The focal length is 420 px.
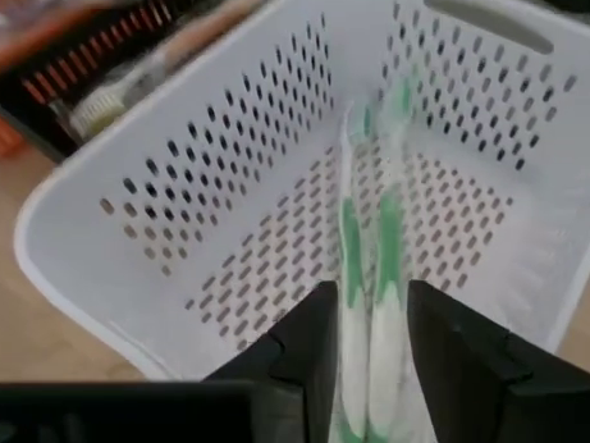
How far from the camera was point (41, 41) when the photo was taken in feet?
0.749

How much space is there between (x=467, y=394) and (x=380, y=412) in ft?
0.366

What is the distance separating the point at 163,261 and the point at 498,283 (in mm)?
160

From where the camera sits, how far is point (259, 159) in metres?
0.217

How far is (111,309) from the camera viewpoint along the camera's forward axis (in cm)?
16.3

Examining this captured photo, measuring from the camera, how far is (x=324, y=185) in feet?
0.754

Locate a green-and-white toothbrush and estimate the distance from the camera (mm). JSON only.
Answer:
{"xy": [389, 252], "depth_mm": 207}

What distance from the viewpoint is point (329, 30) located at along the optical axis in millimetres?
201

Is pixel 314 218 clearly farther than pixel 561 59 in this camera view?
Yes

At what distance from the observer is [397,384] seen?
0.174 metres

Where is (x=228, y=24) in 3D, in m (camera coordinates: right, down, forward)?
(-0.036, -0.107, 0.231)

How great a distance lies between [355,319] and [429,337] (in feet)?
0.349

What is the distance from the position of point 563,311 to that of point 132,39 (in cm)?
25.6

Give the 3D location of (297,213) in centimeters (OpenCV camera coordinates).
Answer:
(0.2, -0.4, 22.4)

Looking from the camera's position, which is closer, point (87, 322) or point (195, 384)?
point (195, 384)

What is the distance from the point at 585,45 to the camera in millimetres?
153

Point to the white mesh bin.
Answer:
(559,71)

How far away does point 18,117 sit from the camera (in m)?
0.216

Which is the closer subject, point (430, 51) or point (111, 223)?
point (111, 223)
